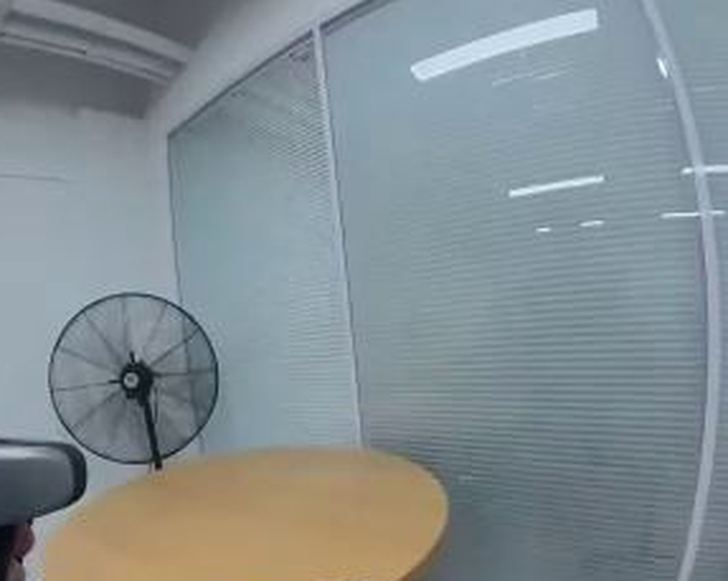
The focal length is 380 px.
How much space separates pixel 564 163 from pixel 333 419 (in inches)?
44.02

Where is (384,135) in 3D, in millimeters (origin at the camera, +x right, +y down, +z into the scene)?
(69, -518, 1308)

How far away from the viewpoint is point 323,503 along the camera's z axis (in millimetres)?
782

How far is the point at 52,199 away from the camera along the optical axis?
164.1 centimetres

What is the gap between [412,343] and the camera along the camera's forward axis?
48.23 inches

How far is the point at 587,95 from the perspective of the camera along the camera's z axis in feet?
3.22

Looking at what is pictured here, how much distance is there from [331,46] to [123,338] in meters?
1.47

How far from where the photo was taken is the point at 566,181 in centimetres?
100.8

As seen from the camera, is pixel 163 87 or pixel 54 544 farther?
pixel 163 87

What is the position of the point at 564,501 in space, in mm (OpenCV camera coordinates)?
(599, 574, 935)

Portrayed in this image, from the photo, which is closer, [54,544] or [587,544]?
[54,544]

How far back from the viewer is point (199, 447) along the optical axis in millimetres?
1847

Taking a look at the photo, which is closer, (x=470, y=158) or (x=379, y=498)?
(x=379, y=498)

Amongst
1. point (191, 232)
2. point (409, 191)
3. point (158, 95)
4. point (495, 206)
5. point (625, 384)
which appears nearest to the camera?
point (625, 384)

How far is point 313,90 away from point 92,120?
1.38 meters

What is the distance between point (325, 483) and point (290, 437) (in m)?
0.62

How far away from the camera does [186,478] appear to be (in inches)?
39.32

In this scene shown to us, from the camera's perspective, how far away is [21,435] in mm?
1255

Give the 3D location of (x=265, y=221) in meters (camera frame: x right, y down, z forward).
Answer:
(-0.399, -0.290, 1.588)

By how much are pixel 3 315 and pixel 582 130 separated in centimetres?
225.5

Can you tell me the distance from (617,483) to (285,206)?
1.46m

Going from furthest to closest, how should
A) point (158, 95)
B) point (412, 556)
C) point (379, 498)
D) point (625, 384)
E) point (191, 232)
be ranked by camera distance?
point (158, 95) > point (191, 232) > point (625, 384) > point (379, 498) > point (412, 556)

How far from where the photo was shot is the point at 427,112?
1.23 m
